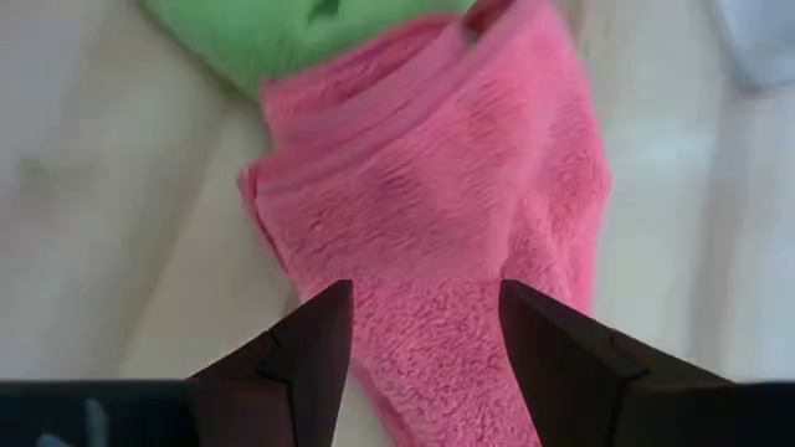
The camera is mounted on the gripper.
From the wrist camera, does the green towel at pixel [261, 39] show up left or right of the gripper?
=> My answer: left.
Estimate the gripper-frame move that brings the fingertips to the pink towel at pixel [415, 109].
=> 0.4 centimetres to the left, 4.6 centimetres up and 2.4 centimetres forward to get there.
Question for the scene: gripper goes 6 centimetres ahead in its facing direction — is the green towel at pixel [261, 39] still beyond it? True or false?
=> false
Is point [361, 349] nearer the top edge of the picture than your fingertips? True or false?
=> False.
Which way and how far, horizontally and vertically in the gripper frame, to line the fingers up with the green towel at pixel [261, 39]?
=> To line the gripper up with the green towel at pixel [261, 39] in its own frame, it should move 5.3 centimetres to the left and 6.7 centimetres up.
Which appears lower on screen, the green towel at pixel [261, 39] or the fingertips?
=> The fingertips are lower in the image.
